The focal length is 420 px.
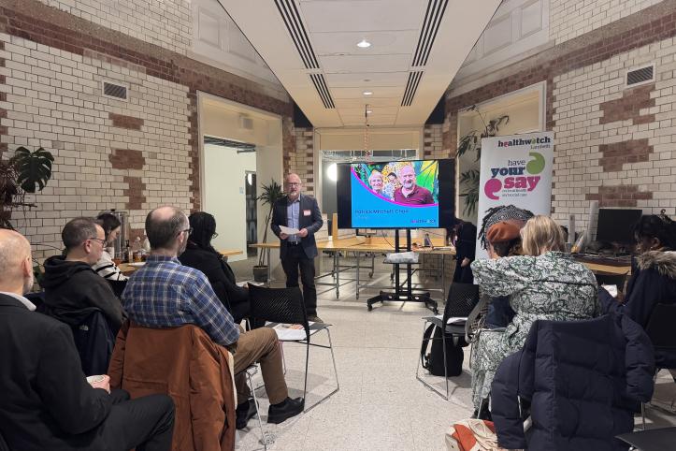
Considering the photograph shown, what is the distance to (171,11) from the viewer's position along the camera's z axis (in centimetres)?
575

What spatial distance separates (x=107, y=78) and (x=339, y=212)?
10.9ft

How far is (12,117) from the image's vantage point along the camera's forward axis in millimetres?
4219

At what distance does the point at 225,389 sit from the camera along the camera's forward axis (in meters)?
1.83

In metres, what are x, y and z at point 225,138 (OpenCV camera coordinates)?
(-1.91, -1.49, 7.21)

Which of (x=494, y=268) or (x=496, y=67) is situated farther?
(x=496, y=67)

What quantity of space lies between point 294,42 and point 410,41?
1181 mm

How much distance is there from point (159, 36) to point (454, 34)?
388 cm

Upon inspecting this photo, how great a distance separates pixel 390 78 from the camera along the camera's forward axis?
5465 mm

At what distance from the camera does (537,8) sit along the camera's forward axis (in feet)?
18.7

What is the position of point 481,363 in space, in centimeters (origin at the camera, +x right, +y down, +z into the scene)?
(76, 73, 225)

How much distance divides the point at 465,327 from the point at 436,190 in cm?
297

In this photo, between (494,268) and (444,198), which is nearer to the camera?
(494,268)

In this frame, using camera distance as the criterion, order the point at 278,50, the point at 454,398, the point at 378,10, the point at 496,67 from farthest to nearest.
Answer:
the point at 496,67
the point at 278,50
the point at 378,10
the point at 454,398

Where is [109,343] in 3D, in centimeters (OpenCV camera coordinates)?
(-113, 59, 210)

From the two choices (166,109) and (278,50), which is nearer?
(278,50)

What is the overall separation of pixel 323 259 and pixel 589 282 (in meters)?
8.00

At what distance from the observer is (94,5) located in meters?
4.90

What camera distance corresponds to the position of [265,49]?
14.7ft

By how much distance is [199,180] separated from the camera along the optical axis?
6.30 meters

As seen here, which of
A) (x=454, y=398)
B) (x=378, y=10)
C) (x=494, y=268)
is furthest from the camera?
(x=378, y=10)

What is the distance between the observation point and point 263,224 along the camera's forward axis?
822cm

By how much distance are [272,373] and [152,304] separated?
42.2 inches
